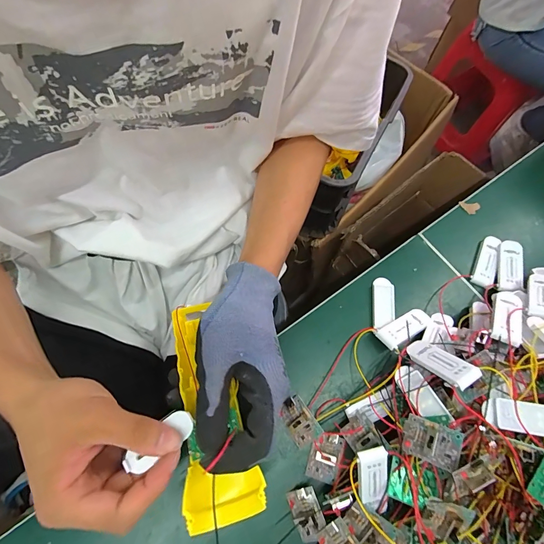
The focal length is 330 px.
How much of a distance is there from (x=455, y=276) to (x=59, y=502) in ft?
1.213

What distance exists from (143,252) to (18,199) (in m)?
0.110

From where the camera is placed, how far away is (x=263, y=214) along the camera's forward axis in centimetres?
31.4

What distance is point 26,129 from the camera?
0.230 metres

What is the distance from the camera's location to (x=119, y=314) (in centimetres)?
40.6

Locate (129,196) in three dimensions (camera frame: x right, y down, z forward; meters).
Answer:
(-0.148, -0.079, 0.339)

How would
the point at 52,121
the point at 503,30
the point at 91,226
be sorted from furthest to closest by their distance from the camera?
the point at 503,30 → the point at 91,226 → the point at 52,121

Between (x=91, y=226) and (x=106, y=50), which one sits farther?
(x=91, y=226)

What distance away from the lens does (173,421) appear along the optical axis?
0.746 feet

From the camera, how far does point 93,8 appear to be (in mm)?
166

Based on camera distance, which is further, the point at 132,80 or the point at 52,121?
the point at 52,121

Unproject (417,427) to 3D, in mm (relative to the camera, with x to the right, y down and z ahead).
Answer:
(104, 111, 233)

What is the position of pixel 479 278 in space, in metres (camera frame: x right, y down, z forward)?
(0.212, 0.006, 0.332)

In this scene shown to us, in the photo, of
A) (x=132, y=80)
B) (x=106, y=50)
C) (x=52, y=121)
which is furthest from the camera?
(x=52, y=121)

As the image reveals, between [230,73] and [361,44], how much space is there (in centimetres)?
10.7

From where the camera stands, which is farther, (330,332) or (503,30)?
(503,30)

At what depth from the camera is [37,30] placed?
17.0 centimetres

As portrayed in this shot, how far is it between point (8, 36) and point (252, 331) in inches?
8.64

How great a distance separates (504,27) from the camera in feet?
2.565

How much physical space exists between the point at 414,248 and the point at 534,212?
0.167 m

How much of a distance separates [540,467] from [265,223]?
10.42 inches

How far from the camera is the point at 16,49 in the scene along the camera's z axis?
0.181 metres

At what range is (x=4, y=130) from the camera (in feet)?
0.734
